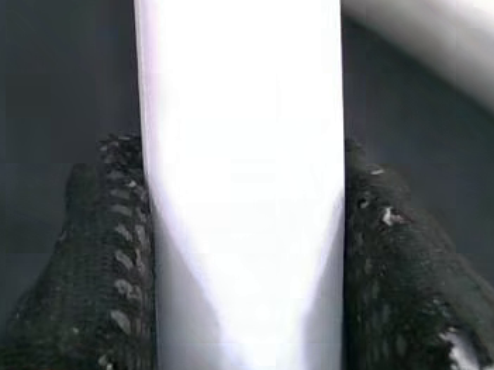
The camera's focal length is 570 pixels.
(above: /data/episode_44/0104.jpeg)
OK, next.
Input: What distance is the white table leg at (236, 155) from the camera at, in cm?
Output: 7.3 cm
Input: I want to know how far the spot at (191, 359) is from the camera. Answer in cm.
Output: 7.7 cm
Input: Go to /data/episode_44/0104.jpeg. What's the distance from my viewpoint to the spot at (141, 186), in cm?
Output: 7.9 cm
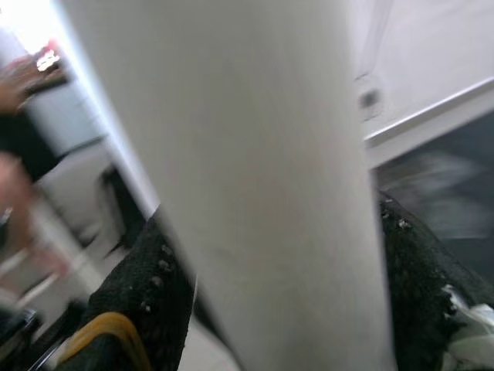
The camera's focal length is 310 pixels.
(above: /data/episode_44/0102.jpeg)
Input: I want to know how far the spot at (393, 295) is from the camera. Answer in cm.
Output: 6.3 cm
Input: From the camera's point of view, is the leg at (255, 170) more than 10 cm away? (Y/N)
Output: N
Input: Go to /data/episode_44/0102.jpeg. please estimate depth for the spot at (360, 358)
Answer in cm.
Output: 6.3 cm
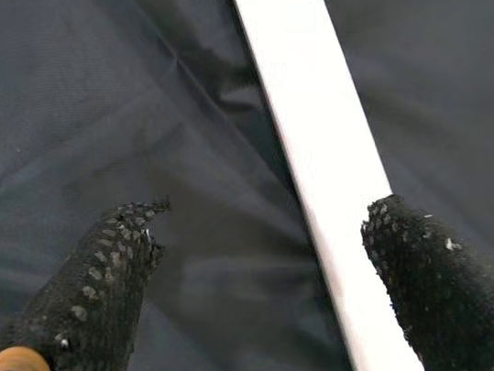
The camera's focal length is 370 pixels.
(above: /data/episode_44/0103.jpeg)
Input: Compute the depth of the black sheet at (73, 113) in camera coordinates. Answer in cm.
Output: 16.2 cm
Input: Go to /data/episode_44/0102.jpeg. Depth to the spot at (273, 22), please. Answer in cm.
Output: 4.4 cm
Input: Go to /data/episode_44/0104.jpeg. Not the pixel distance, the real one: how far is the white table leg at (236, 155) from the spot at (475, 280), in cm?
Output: 3.0 cm
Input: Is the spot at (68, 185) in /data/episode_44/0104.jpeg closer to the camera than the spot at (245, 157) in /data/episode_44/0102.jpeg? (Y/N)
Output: N
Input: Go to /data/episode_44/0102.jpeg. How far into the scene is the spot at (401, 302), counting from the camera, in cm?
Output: 6.1 cm
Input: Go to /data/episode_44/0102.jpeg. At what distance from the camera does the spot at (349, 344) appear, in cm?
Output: 6.2 cm
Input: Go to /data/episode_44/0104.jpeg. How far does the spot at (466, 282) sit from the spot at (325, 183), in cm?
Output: 2.1 cm
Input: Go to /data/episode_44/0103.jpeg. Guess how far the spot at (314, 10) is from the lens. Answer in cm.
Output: 15.7 cm
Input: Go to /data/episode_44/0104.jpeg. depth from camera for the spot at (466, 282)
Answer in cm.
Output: 6.5 cm
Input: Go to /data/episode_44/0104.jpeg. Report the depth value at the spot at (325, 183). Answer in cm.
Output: 7.7 cm
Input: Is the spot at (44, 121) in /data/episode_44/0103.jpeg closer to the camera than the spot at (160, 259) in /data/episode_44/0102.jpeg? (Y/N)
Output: N
